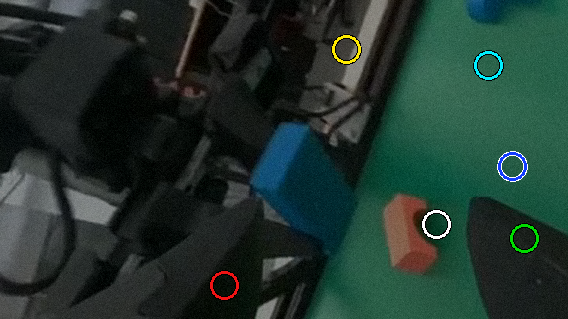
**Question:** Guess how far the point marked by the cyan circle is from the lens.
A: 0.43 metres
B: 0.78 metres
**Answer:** A

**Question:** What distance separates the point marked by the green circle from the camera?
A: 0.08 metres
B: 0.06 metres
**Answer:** A

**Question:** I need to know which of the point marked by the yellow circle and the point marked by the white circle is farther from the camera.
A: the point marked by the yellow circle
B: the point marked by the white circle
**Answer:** A

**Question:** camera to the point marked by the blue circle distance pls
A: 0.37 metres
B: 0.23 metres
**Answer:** A

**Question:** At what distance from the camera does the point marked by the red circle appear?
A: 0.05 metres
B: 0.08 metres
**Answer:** B

